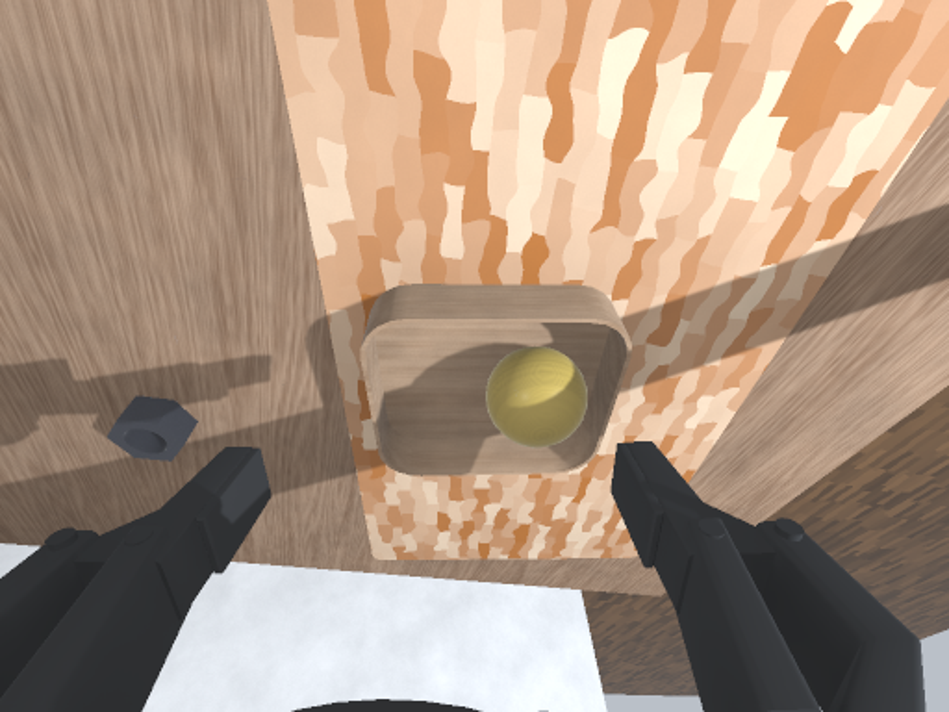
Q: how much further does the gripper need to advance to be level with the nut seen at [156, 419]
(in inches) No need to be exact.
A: Around 5 inches to go.
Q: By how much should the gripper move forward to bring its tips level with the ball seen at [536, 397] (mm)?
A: 92 millimetres in the pointing direction.
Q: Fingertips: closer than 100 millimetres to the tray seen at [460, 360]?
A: No.
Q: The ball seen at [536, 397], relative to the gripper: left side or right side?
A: The ball seen at [536, 397]? right.
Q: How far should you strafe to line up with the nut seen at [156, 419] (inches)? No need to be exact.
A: 7 inches left to line up with the nut seen at [156, 419].
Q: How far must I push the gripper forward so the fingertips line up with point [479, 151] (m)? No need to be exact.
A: It's 0.11 metres.
